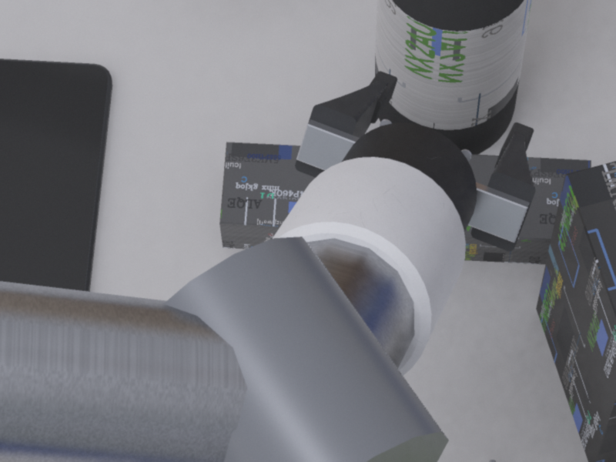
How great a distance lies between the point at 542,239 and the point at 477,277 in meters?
0.047

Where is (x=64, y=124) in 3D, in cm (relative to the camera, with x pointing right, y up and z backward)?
(-13.0, 5.7, -123.2)

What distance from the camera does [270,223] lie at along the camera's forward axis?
1.179 meters

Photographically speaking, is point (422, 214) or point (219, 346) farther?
point (422, 214)

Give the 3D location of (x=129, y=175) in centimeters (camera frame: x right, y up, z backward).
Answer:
(-9.5, 3.0, -122.9)

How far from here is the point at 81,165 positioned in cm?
122.2

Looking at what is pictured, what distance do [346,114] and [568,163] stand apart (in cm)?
28.2

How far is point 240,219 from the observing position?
1181 mm

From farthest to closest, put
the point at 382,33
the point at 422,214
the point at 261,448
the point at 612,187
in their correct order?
1. the point at 382,33
2. the point at 612,187
3. the point at 422,214
4. the point at 261,448

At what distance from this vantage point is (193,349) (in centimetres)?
72.6

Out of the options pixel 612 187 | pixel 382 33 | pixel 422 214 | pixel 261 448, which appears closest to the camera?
pixel 261 448

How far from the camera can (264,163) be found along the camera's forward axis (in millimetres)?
1192

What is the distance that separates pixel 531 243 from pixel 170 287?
189 mm

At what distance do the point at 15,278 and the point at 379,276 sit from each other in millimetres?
435

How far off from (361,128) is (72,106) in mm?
315

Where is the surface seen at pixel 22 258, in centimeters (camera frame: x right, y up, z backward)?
(-14.8, -1.4, -120.3)

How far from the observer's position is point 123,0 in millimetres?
1269

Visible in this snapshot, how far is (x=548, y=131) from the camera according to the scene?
1.235 meters

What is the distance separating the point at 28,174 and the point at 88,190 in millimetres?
33

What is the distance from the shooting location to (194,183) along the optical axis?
1.226 m

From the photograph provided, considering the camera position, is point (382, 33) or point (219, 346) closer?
point (219, 346)

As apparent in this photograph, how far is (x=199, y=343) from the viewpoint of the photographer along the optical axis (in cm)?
72.8

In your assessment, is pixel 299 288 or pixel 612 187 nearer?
pixel 299 288
